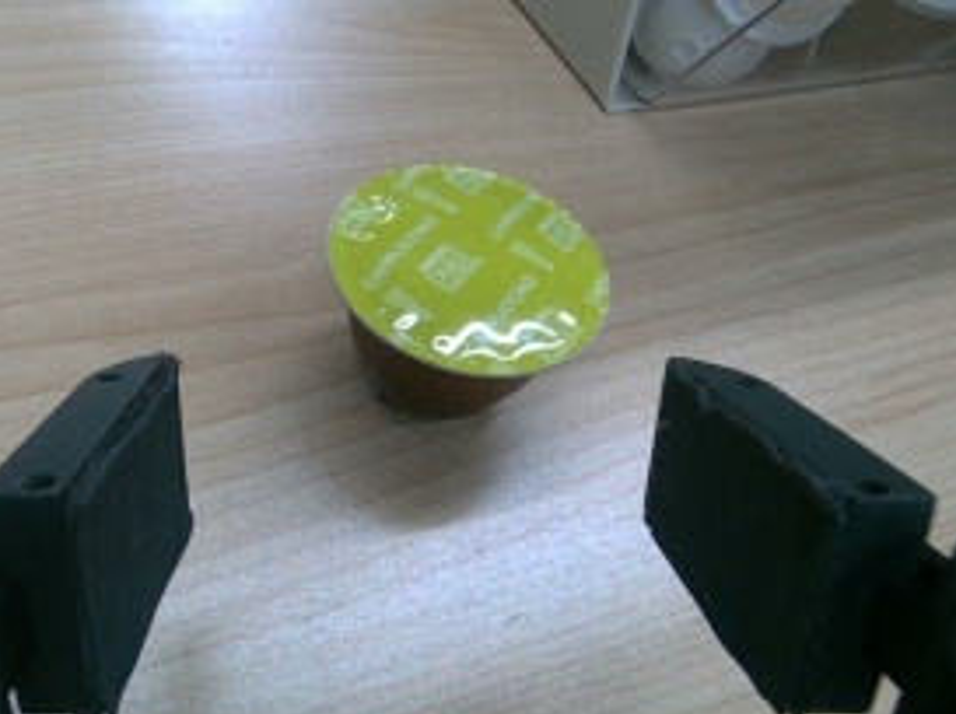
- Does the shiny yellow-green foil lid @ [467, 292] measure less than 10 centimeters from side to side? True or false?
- True
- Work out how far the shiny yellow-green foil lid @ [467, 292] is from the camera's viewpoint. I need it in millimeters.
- 136 millimeters
